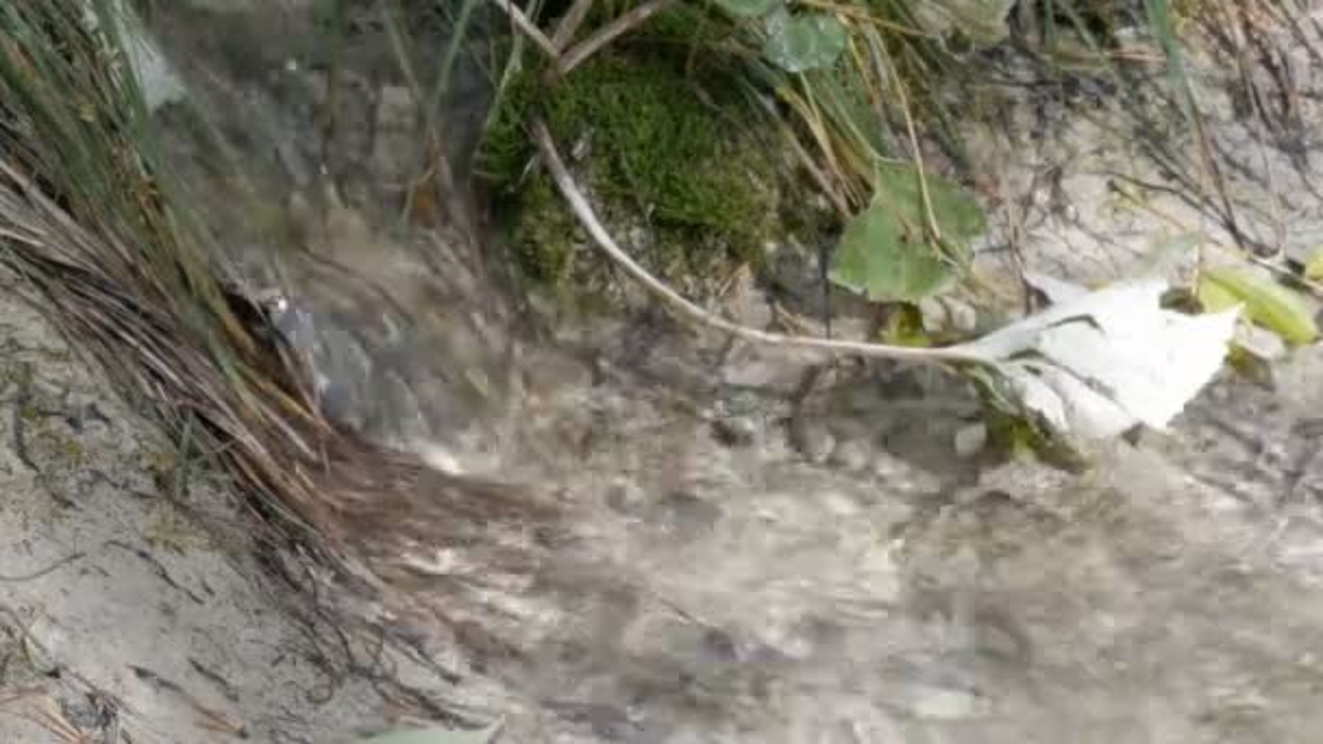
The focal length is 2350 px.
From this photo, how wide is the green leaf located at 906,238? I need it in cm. 5cm, roughly.
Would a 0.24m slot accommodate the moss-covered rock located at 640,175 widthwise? Yes.
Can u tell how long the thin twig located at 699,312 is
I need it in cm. close to 17cm
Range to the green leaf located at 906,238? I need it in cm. 81cm from the camera.
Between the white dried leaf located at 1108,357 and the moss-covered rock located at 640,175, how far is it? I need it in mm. About 175mm.
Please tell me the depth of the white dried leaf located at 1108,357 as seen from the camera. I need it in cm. Roughly 79cm.
